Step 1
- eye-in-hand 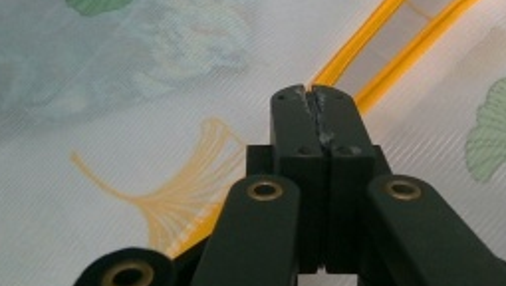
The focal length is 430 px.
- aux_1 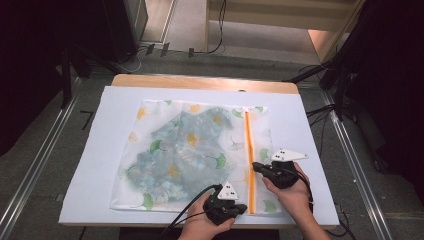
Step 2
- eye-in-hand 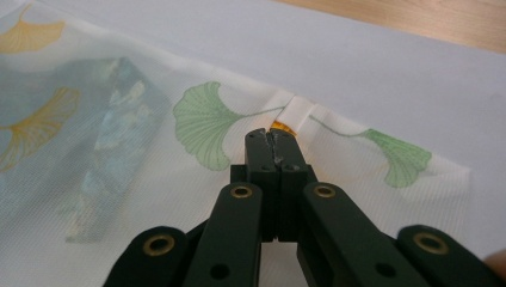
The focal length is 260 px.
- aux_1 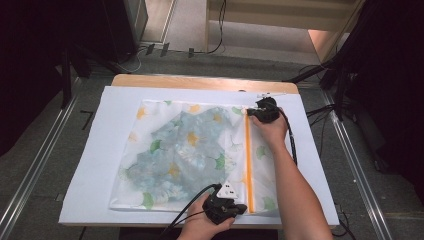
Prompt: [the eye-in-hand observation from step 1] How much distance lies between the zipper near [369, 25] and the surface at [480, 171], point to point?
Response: 0.067 m

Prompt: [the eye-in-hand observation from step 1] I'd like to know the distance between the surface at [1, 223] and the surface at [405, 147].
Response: 0.138 m

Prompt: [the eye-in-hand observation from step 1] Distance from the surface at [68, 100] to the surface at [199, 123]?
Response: 0.055 m

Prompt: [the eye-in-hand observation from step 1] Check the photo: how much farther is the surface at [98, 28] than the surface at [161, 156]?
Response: 0.025 m

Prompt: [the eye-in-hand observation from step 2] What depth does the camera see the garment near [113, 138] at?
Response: 0.138 m

